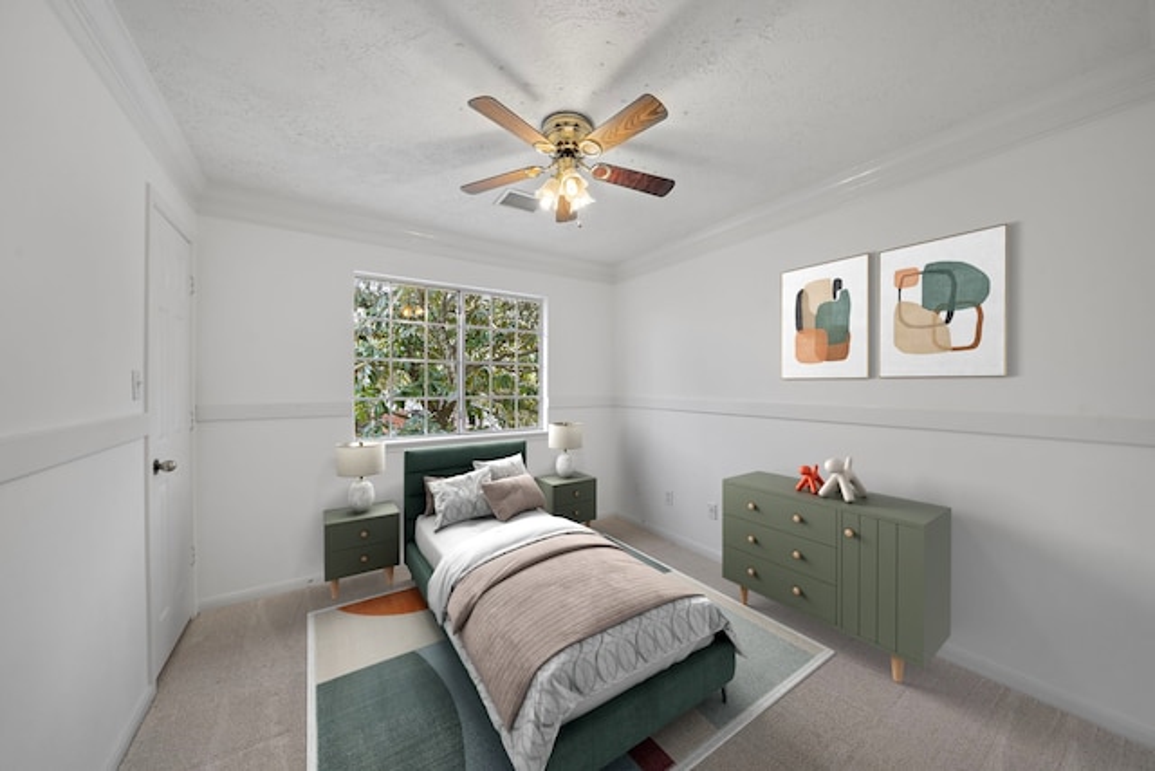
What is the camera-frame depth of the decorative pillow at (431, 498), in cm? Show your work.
Opposite edges: (433, 476), (431, 515)
Physical size across the view ≈ 29.7 cm
Size in pixels = √((433 − 431)² + (515 − 476)²) = 39 px
Focal length ≈ 420 px
Depth = focal length × physical size ÷ size in pixels = 420 × 29.7 ÷ 39 = 319.8 cm
